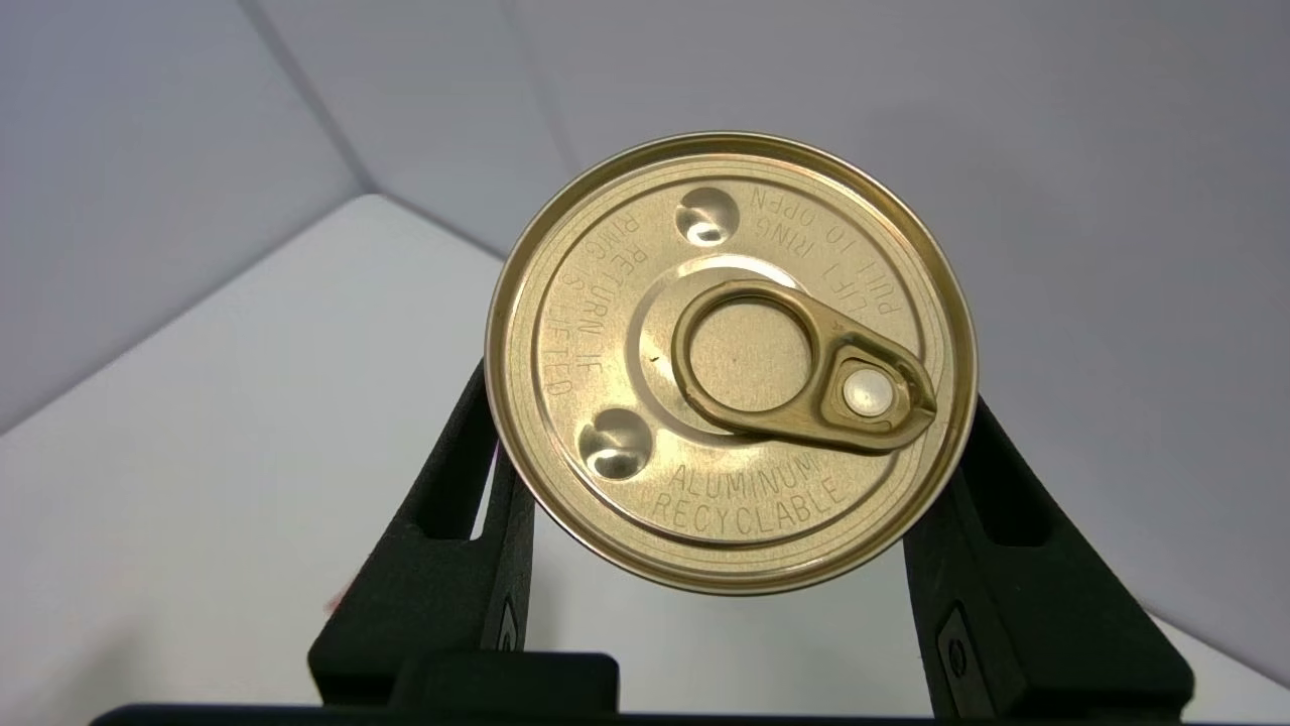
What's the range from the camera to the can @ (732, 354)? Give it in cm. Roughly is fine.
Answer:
9 cm
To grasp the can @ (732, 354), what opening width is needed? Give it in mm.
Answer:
69 mm
